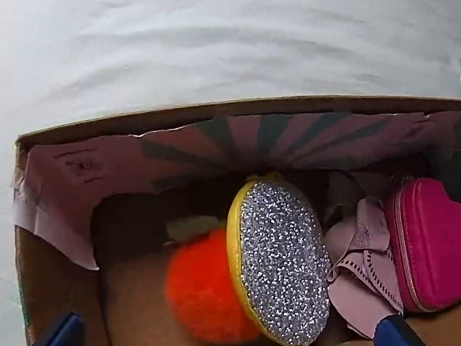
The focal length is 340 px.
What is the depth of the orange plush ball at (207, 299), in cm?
19.2
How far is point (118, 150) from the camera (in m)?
0.172
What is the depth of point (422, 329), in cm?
20.6
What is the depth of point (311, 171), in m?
0.243
